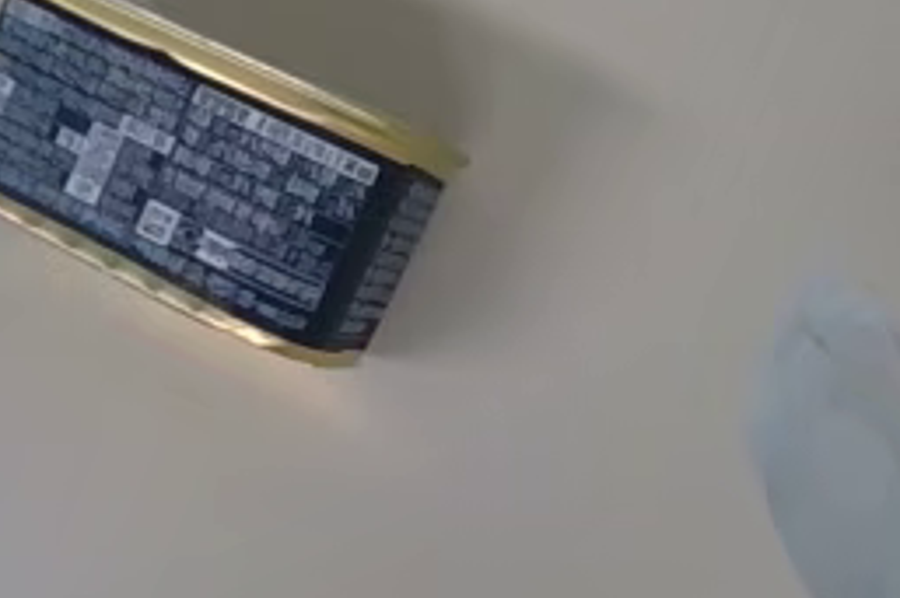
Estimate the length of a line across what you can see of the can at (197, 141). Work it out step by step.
Physical span ≈ 4.8 cm
Edges: (133, 282), (238, 53)
Span in the image = √((238 − 133)² + (282 − 53)²) = 252 px
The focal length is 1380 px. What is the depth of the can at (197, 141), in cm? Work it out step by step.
Depth = focal length × physical span / span in the image = 1380 × 4.8 / 252 = 26.3 cm
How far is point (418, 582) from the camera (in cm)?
30.5
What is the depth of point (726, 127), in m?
0.292
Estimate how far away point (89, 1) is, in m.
0.269
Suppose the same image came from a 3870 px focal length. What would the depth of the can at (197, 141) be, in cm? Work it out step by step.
Depth = focal length × physical span / span in the image = 3870 × 4.8 / 252 = 73.7 cm
